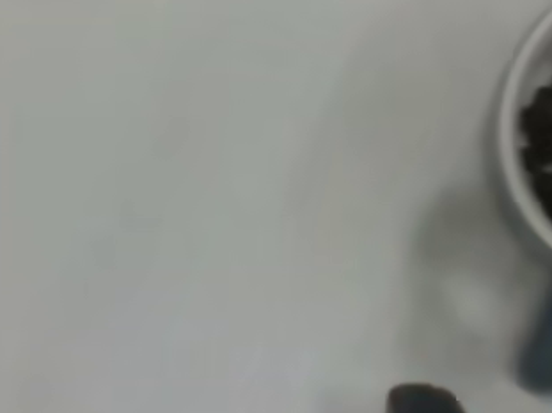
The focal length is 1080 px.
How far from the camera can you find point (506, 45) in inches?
14.81

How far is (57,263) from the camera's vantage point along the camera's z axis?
0.413 meters

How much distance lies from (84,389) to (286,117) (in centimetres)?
12.8

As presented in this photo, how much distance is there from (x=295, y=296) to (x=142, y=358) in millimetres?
63

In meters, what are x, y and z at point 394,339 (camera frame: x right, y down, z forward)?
(0.041, 0.046, 0.379)

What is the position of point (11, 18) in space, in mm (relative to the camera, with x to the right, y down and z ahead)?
(-103, -74, 424)

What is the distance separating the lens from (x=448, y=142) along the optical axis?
0.377 m

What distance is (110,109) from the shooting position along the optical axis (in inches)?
16.21

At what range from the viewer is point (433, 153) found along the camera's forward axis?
0.378 metres

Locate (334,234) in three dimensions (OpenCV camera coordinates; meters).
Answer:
(0.021, 0.010, 0.386)

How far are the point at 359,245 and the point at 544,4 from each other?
0.103 meters

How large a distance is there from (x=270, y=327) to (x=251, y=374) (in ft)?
0.062

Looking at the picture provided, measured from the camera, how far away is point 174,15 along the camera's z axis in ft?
1.337

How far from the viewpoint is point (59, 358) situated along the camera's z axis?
411mm

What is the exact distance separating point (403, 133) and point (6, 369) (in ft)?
0.578

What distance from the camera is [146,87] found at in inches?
16.09

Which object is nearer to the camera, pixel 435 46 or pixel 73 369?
pixel 435 46

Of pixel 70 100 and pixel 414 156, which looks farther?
pixel 70 100

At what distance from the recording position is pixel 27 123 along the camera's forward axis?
16.54 inches

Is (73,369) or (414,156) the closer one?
(414,156)

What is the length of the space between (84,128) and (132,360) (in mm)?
91
